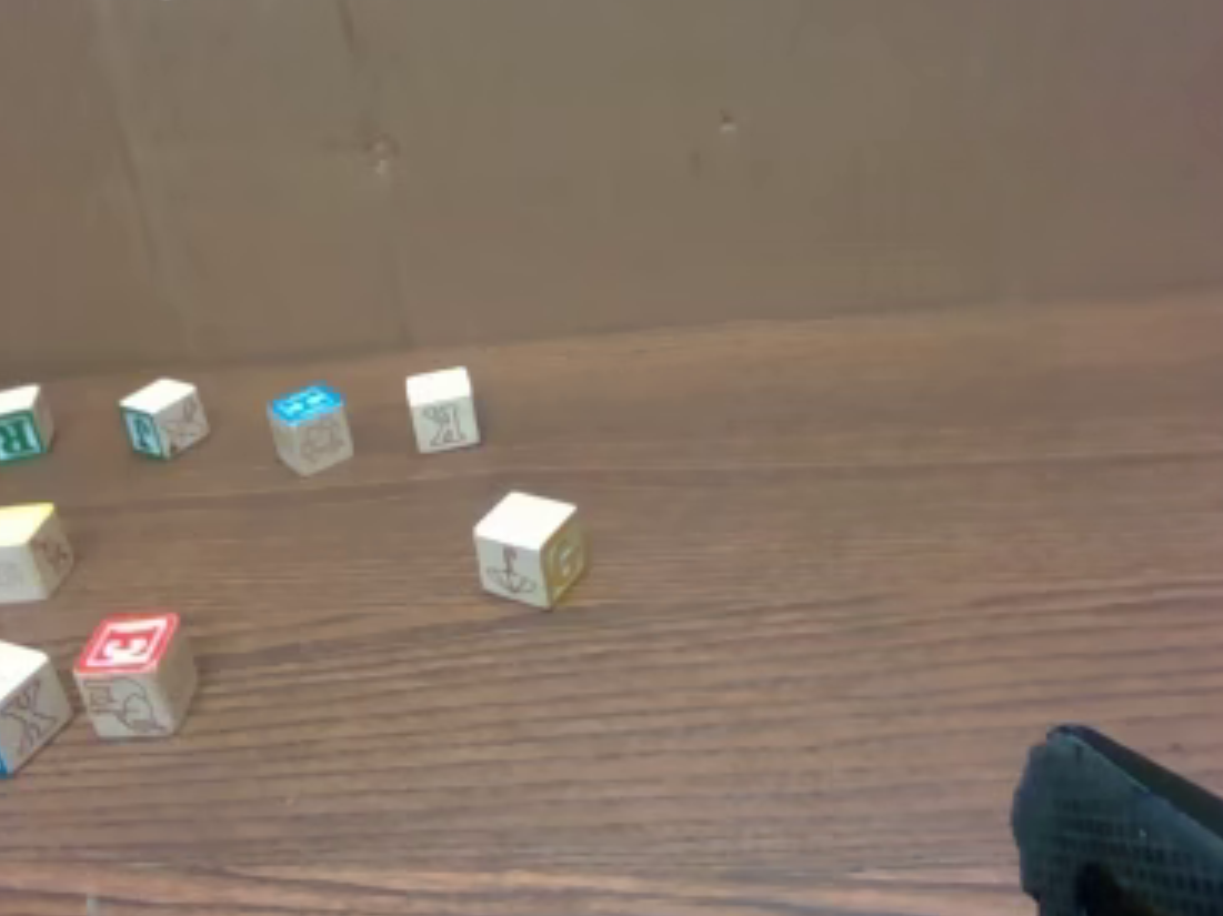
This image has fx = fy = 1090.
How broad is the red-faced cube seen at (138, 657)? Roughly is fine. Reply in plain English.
The red-faced cube seen at (138, 657) has a width of 0.04 m.
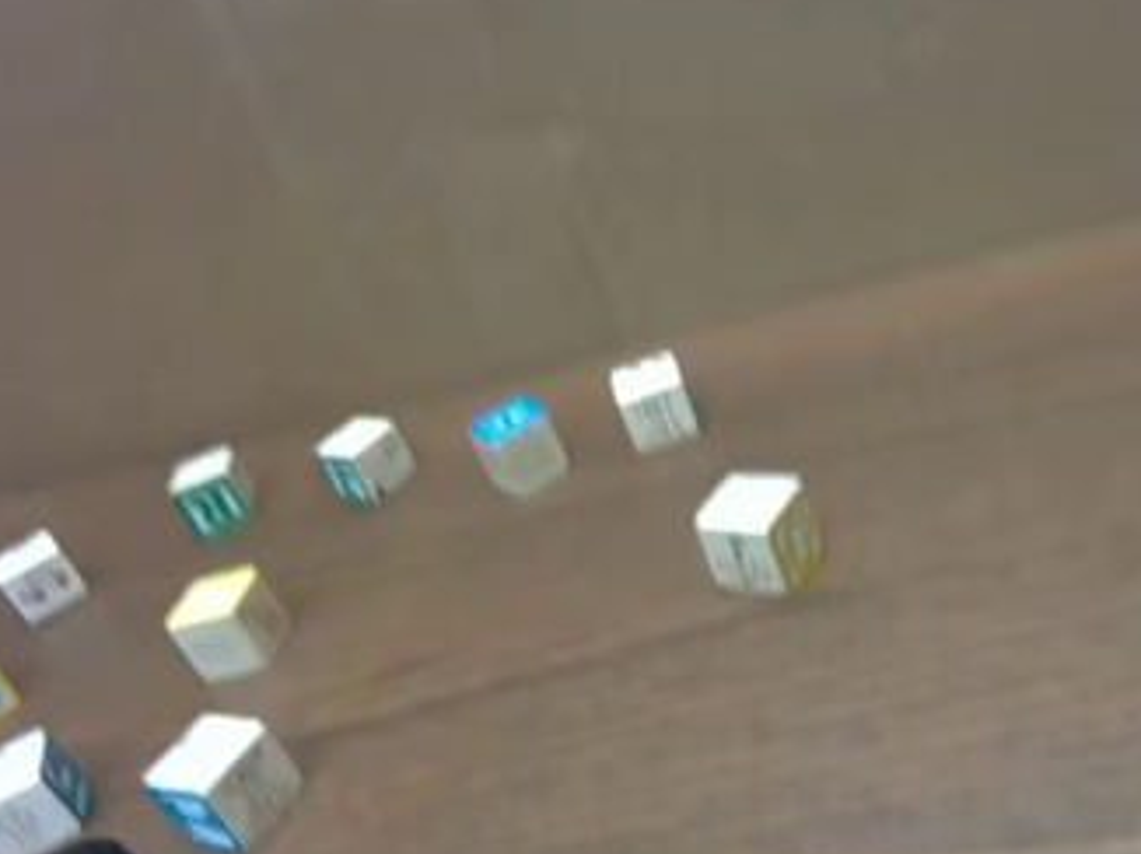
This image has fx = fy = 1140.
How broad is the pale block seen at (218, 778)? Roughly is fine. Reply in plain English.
The pale block seen at (218, 778) has a width of 0.04 m.
